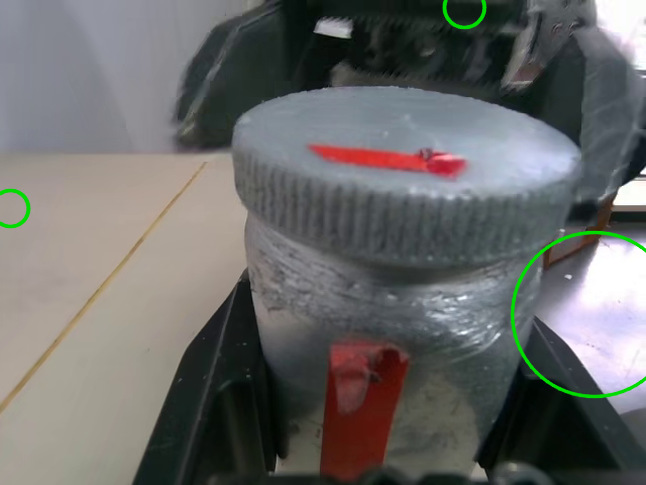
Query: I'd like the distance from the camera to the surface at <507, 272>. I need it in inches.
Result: ~2.1 inches
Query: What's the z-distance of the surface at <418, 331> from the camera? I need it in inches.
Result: ~2.0 inches
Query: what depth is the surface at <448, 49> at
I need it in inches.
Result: ~3.6 inches
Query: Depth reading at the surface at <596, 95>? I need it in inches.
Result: ~2.4 inches
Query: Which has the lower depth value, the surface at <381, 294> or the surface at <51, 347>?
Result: the surface at <381, 294>
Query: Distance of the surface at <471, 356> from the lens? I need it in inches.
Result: ~2.1 inches
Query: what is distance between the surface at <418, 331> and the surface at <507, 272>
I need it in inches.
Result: ~0.6 inches
